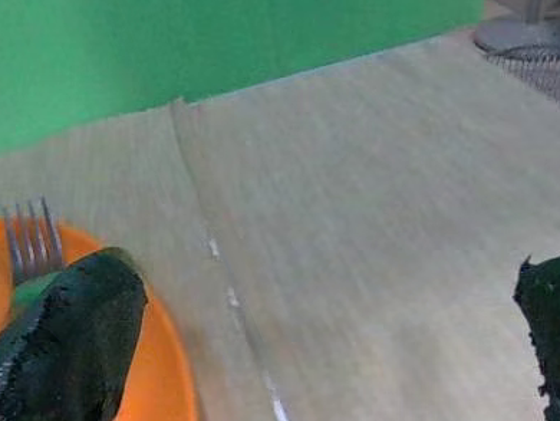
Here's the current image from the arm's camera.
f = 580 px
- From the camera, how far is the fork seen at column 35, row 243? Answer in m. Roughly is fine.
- Looks like 0.27 m.
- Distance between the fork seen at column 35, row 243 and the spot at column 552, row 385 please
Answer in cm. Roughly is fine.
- Straight line: 24 cm.
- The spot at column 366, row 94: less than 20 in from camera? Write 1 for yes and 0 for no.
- 1
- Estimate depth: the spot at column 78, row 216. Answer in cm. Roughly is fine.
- 32 cm from the camera.
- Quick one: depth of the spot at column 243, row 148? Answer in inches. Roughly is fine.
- The depth is 14 in.
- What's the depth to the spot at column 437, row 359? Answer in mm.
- Looks like 219 mm.
